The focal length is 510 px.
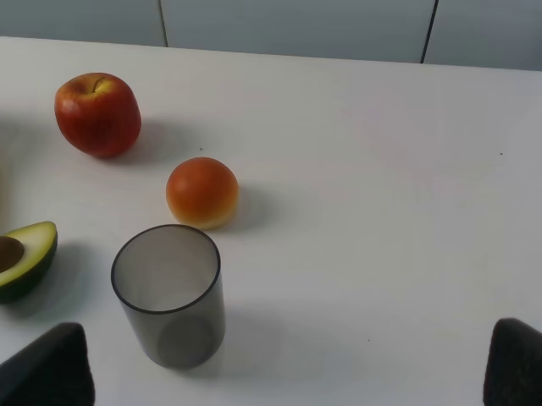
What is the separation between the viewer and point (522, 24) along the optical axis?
2.238 feet

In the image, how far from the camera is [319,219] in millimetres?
475

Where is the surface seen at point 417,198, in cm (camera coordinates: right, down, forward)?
(13.9, -0.5, 49.4)

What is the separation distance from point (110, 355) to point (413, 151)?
34.7 cm

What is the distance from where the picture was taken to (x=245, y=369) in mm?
382

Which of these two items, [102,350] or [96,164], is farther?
[96,164]

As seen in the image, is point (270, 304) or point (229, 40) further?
point (229, 40)

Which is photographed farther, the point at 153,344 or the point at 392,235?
the point at 392,235

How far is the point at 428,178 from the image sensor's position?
1.677 ft

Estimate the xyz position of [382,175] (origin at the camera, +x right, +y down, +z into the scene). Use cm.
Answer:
(10.9, -2.8, 51.3)

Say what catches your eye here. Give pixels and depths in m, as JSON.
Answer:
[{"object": "grey translucent cup", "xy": [170, 292], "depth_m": 0.396}]

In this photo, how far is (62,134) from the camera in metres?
0.497

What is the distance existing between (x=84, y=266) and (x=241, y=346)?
5.99 inches

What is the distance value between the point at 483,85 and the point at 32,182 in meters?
0.503

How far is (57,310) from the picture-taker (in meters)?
0.409

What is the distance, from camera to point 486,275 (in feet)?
1.448

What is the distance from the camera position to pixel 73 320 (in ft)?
1.328

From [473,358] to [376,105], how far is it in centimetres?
29.8
